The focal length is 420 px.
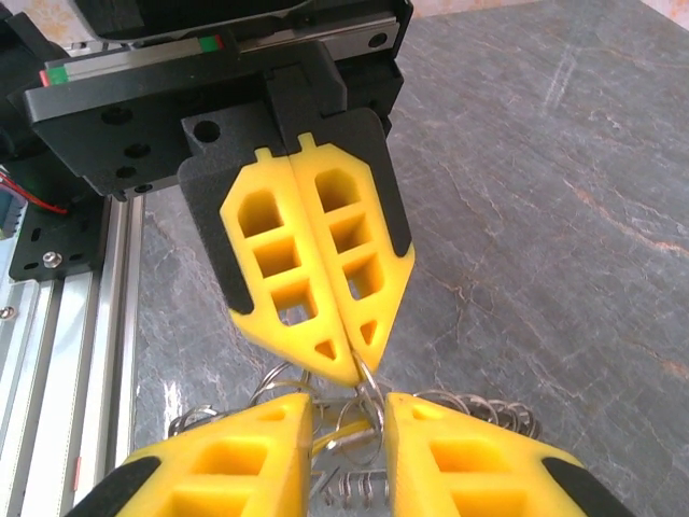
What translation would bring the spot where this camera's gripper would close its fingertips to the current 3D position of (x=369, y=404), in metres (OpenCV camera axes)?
(0.005, 0.005, 0.020)

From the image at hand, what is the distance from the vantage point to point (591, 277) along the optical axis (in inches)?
12.94

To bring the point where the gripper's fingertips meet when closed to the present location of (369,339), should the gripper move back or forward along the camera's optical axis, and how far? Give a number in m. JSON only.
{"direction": "forward", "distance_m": 0.020}

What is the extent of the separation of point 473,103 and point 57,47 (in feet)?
1.288

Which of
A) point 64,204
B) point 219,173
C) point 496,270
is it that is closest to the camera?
point 219,173

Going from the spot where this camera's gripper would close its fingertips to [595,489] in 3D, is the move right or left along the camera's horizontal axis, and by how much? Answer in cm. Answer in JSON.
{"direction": "right", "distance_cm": 3.3}

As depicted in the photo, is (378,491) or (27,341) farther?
(27,341)

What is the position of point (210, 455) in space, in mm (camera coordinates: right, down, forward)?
(-23, 33, 70)

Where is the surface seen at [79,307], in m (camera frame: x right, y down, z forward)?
(-0.209, 0.041, 0.324)

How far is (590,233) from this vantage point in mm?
355

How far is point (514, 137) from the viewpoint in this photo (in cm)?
43.5

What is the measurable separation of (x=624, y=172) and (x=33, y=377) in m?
0.521

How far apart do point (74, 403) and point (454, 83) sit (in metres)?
0.485

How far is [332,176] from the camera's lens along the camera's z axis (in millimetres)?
110

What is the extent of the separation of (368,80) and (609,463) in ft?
0.852

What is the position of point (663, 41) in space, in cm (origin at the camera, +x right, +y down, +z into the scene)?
(41.4, -28.0, 54.9)

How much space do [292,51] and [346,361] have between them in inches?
3.18

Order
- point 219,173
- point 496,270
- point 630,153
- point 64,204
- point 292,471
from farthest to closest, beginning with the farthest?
point 630,153, point 64,204, point 496,270, point 219,173, point 292,471

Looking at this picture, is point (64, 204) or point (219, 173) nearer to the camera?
point (219, 173)

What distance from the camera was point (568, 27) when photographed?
1.891ft

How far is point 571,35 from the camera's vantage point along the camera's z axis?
56.3cm

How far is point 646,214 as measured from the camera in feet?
1.202

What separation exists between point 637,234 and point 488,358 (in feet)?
0.603

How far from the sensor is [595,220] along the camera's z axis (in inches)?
14.31

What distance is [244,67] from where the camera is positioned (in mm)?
103

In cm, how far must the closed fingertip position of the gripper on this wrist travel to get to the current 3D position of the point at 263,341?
2.8

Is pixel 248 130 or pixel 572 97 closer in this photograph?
pixel 248 130
